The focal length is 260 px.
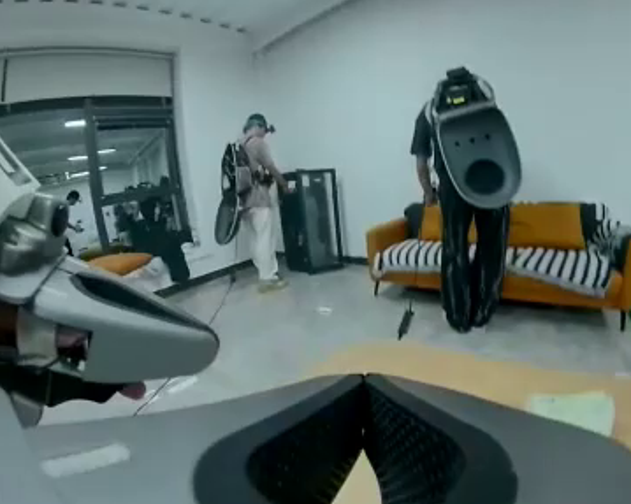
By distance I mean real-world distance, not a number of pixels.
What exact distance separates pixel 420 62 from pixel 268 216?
1.848 meters

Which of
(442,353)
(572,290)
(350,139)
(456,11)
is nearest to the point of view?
(442,353)

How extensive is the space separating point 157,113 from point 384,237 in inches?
109.59

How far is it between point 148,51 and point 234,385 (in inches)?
132.47

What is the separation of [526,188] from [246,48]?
3457mm

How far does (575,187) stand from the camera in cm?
124.5

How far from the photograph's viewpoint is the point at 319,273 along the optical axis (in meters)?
2.737

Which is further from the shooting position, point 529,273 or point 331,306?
point 331,306

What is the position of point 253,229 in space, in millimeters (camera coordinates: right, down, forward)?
(-546, -200, 2357)

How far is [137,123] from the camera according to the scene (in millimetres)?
2518

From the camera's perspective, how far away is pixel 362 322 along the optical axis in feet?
5.464

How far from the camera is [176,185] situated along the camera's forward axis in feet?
9.601

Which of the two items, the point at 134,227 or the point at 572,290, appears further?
the point at 134,227

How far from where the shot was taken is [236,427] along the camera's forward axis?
0.067 metres

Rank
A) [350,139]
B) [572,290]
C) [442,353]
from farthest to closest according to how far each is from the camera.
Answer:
1. [350,139]
2. [572,290]
3. [442,353]

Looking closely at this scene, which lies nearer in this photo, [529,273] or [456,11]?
[529,273]

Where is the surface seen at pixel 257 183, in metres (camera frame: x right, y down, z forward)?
(-0.508, -0.585, 2.262)

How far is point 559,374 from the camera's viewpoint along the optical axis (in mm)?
382

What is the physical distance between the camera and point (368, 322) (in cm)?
165.3

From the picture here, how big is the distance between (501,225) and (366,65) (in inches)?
76.00

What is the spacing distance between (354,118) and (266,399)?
2631mm

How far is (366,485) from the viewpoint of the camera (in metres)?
0.322

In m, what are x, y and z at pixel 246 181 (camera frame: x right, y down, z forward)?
(-0.589, -0.589, 2.218)
